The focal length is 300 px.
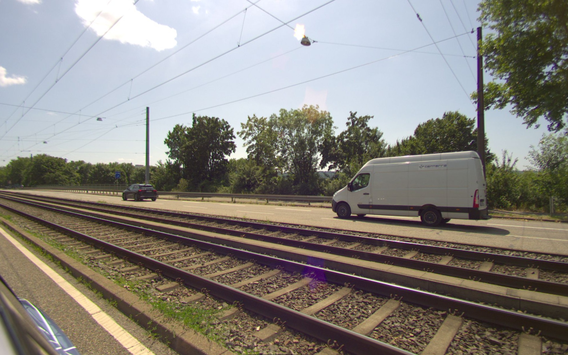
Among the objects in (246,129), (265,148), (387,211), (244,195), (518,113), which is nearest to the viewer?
(387,211)

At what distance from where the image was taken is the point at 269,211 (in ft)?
59.8

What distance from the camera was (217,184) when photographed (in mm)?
35176

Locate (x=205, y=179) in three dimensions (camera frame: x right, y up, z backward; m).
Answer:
(-9.47, -0.40, -37.79)

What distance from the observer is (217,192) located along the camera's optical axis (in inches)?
1330

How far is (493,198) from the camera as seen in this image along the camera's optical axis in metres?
9.77

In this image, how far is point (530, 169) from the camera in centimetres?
924

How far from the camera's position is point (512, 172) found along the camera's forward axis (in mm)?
9529

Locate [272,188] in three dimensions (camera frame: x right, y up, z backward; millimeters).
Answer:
(-650, -1139, -28942)

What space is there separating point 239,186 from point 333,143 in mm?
10966

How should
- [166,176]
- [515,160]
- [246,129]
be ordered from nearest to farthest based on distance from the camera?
1. [515,160]
2. [246,129]
3. [166,176]

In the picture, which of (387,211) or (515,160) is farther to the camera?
(387,211)

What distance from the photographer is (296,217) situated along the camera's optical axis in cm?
1419

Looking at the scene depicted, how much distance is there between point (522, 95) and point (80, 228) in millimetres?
25196

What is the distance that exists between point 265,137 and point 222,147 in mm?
8652

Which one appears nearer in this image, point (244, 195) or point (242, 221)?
point (242, 221)

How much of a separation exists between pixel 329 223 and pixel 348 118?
25356 mm

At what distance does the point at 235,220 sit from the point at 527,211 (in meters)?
9.90

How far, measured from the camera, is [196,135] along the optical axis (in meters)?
39.1

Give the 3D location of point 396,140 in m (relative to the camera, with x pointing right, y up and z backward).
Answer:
(16.04, 4.73, -40.38)

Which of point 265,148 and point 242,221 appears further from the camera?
point 265,148

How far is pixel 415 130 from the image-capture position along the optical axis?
38.9 m

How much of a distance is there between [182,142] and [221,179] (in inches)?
449
